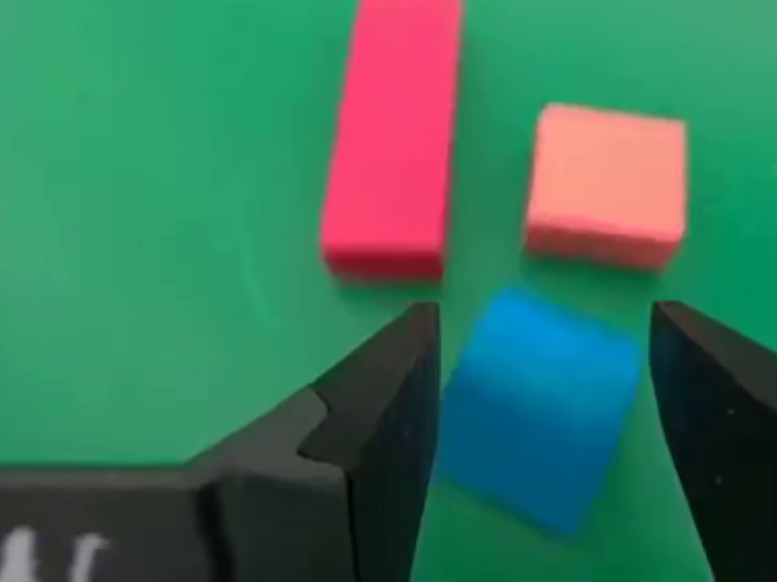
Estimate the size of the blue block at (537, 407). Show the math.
Real span: about 3.7 cm
Endpoints: (497, 504), (576, 315)
Apparent span = sqrt((576 - 497)^2 + (504 - 315)^2) = 205 px
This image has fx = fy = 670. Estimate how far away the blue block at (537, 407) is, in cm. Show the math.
Distance from the camera = focal length * real span / apparent span = 670 * 3.7 / 205 = 12.1 cm
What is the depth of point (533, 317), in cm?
12.1
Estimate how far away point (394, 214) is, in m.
0.138
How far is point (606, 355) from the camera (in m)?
0.119
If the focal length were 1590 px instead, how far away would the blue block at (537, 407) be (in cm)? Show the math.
Distance from the camera = focal length * real span / apparent span = 1590 * 3.7 / 205 = 28.7 cm
